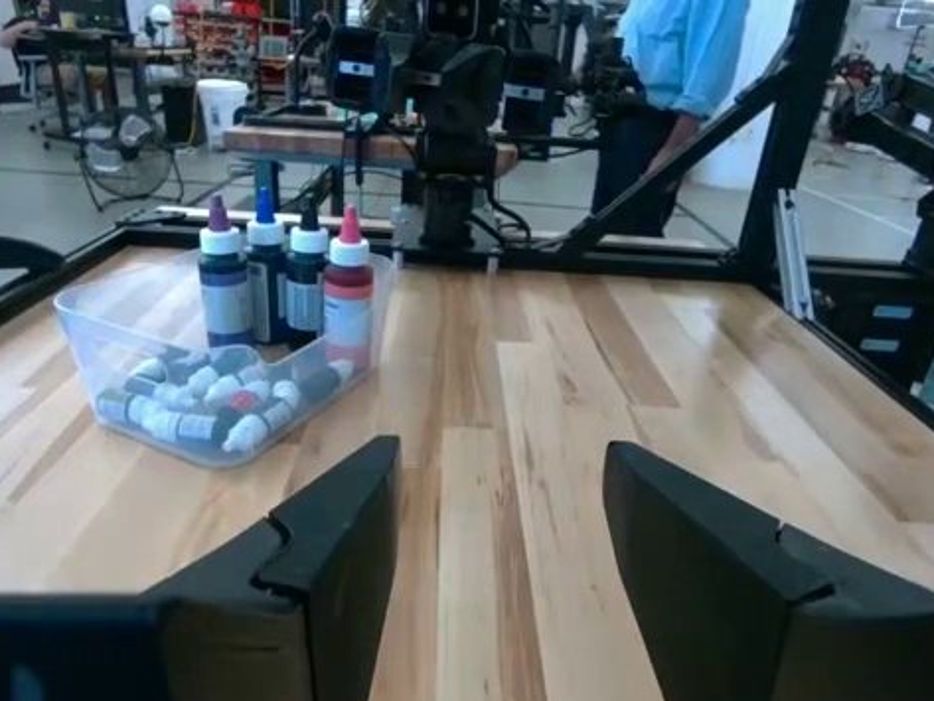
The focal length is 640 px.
### What distance separates the small bottle near 222,265 from the camera?
A: 19.0 in B: 8.8 in
A

### What's the z-distance of the red-labelled food coloring bottle near 348,273 from the camera?
A: 12.9 in B: 18.1 in
B

### Left or right of the claw is the red-labelled food coloring bottle near 348,273?
A: left B: right
A

